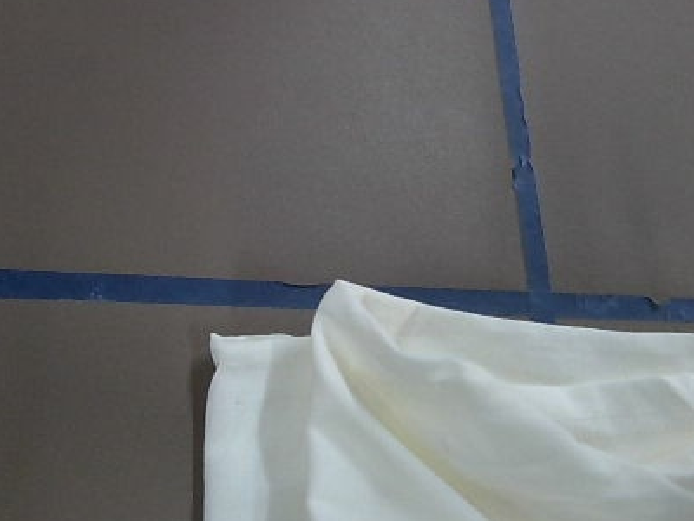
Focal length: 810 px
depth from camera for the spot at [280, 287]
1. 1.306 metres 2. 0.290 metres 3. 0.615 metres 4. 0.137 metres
2.
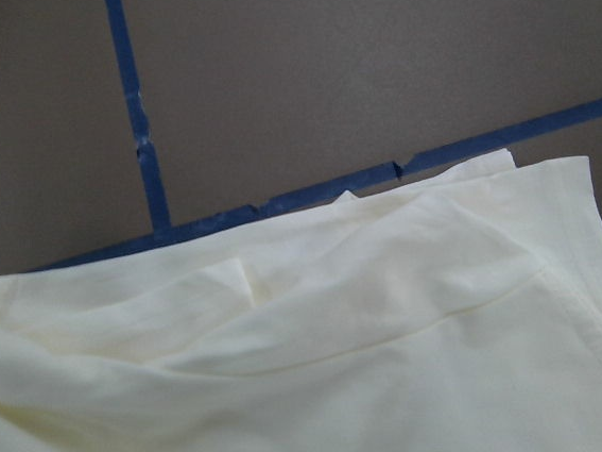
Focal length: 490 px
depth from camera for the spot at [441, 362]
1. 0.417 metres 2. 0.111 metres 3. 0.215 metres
3.
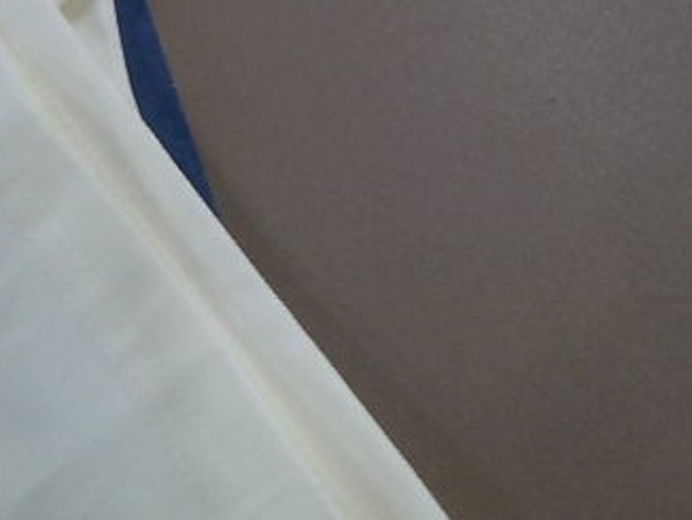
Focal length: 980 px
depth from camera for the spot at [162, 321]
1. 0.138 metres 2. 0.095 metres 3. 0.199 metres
3.
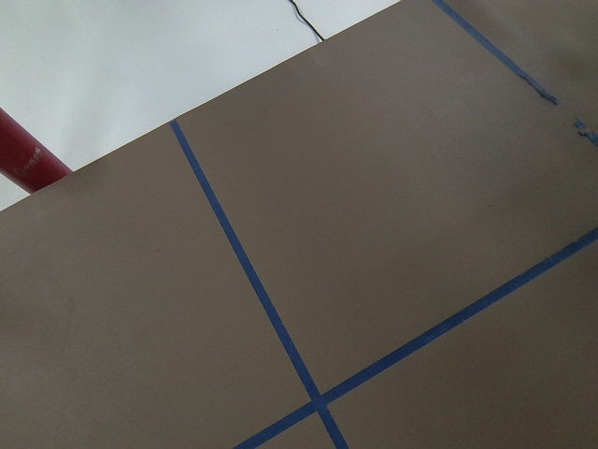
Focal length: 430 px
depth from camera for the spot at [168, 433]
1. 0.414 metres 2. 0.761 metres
1.
